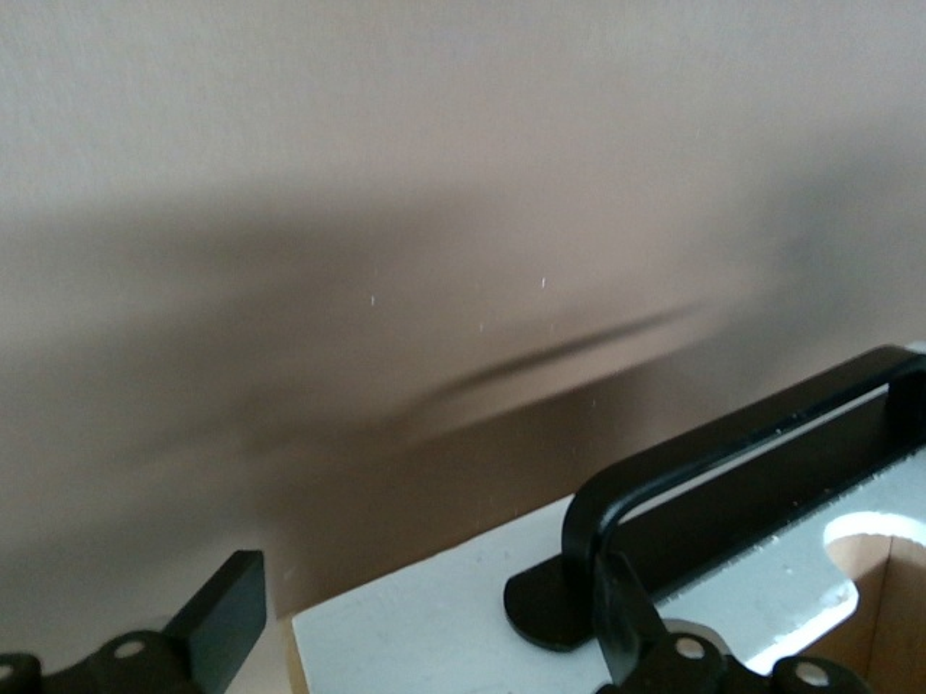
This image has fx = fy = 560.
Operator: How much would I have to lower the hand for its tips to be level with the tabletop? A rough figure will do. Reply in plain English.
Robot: The tips are 130 millimetres up.
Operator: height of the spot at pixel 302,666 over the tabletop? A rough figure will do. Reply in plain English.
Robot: Its height is 114 millimetres.
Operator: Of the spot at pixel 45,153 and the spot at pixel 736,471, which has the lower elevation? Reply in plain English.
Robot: The spot at pixel 45,153 is lower.
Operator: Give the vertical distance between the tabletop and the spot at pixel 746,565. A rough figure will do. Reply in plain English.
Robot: Its height is 157 millimetres.
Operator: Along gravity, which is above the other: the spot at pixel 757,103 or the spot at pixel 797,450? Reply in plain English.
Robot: It's the spot at pixel 797,450.
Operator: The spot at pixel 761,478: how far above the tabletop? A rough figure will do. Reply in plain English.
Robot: Its height is 137 millimetres.
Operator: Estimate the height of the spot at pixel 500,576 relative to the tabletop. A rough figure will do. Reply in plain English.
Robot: Its height is 118 millimetres.
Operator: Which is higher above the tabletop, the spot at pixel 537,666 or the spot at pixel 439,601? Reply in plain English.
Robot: It's the spot at pixel 537,666.
